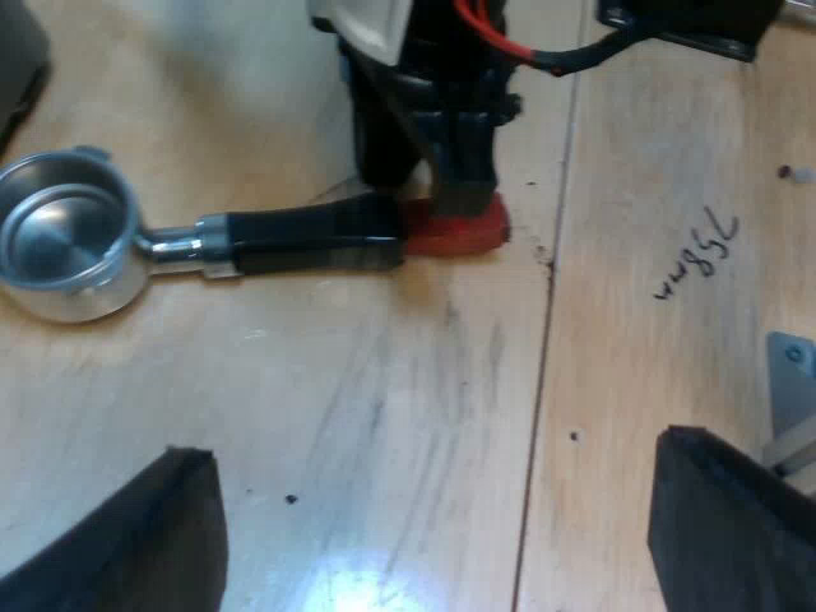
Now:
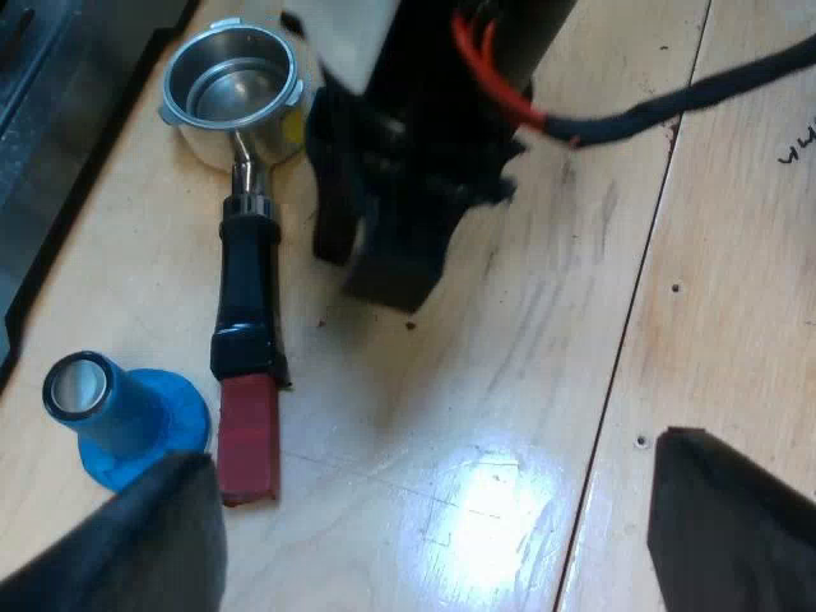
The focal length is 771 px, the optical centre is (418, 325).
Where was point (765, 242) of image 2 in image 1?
[653, 382]
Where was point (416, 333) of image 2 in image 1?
[299, 505]
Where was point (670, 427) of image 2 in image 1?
[587, 597]
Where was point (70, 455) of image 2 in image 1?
out of view
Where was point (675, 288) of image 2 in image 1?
[573, 437]
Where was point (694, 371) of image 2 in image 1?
[604, 528]
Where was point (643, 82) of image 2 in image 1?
[516, 218]
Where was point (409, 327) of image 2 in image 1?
[291, 500]
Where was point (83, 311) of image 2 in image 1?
out of view
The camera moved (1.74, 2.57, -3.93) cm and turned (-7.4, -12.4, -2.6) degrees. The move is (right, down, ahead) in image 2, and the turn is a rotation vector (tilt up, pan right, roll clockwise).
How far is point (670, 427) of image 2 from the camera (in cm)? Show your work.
Same point in image 1: (587, 597)
Lens distortion: small
With the camera's turn undone = (587, 597) rotated by (7.4, 12.4, 2.6) degrees = (752, 516)
Disparity in y = 516 - 427 = 89 px
Pixels from centre = 516 - 325 = 191 px
Depth = (focal length * move down - pixels from centre * move ahead) / disparity = (771 * 2.57 - 191 * (-3.93)) / 89 = (1981.47 - (-750.63)) / 89 = 2732.1 / 89 = 30.7 cm
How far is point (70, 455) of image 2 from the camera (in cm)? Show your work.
Same point in image 1: out of view, so can't triangulate
Depth ≈ 31.6 cm
